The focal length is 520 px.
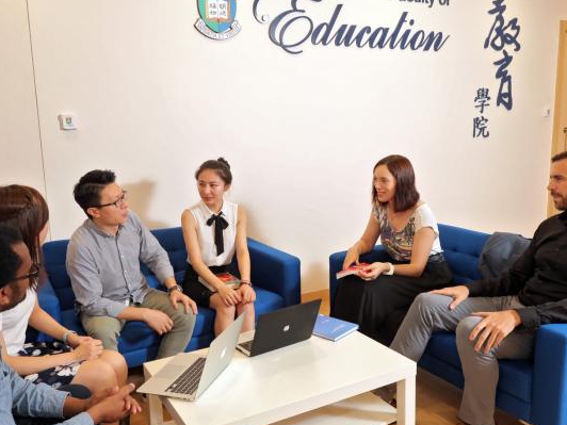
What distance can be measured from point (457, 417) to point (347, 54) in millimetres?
2775

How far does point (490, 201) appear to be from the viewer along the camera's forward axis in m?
5.17

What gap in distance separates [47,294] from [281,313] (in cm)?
129

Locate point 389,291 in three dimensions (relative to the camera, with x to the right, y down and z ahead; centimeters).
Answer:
(55, 41, 271)

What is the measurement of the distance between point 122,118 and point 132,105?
109 millimetres

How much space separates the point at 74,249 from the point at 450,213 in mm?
3524

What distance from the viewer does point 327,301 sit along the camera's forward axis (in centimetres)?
408

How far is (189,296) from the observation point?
291 centimetres

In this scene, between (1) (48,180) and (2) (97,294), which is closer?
(2) (97,294)

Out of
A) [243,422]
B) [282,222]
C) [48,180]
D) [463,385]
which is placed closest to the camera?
[243,422]

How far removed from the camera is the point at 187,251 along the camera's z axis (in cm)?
325

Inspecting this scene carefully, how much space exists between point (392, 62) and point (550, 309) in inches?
109

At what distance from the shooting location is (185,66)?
3.45 m

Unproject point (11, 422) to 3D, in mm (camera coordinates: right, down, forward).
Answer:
(-668, 515, 1255)

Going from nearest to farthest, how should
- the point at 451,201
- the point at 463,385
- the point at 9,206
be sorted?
the point at 9,206
the point at 463,385
the point at 451,201

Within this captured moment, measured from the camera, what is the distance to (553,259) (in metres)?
2.31

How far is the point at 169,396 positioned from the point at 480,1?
4.49 m

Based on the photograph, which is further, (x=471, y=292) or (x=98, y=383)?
(x=471, y=292)

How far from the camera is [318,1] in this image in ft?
12.7

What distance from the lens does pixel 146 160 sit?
11.2ft

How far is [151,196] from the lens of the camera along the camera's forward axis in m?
3.45

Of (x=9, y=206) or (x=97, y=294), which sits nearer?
(x=9, y=206)

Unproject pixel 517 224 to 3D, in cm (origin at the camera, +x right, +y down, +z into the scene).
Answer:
(244, 12, 542)
